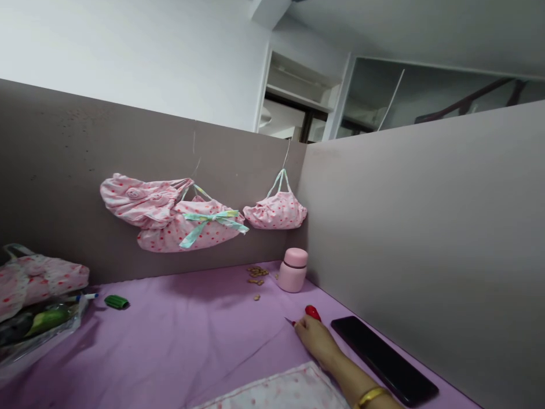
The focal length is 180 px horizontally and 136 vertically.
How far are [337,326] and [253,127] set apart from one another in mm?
2347

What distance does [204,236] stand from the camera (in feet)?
1.360

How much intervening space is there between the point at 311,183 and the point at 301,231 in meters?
0.230

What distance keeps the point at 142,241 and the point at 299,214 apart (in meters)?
0.454

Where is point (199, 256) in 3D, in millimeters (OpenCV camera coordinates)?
(-247, 233, 579)

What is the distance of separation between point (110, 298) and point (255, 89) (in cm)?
243.4

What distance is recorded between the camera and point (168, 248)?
393 mm

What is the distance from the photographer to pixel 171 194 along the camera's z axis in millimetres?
408

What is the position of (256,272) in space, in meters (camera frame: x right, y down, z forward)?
(-0.059, 0.319, 0.634)

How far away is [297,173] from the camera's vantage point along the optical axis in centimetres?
68.6

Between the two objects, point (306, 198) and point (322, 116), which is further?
point (322, 116)

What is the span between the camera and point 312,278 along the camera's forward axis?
2.089ft

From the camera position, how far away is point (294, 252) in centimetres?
55.5

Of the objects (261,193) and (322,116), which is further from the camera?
(322,116)

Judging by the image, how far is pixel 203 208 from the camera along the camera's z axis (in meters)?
0.407

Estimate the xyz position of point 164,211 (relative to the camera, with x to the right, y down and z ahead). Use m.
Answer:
(-0.231, 0.019, 0.360)

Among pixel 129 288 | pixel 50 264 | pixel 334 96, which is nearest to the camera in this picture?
pixel 50 264

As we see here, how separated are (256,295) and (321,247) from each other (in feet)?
0.944

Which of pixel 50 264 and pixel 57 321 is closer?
pixel 57 321

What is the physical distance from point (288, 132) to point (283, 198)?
533.6 centimetres

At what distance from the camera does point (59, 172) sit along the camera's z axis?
0.349 metres

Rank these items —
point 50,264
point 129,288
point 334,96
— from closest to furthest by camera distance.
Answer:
1. point 50,264
2. point 129,288
3. point 334,96

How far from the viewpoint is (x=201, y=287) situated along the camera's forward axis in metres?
0.504
